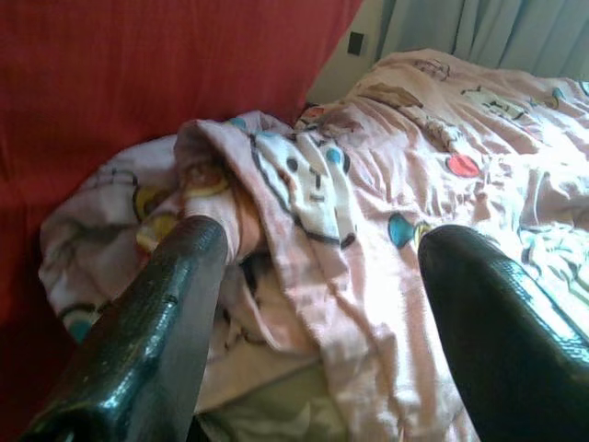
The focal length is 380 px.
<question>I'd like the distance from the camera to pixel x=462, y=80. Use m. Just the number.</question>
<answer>1.135</answer>
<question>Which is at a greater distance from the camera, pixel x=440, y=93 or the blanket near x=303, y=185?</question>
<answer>pixel x=440, y=93</answer>
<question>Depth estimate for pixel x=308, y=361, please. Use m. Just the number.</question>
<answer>0.361</answer>
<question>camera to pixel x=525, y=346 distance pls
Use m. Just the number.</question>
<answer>0.061</answer>
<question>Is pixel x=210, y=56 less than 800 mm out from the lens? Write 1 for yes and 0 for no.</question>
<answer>1</answer>
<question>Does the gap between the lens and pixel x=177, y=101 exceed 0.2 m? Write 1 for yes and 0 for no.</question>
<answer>1</answer>
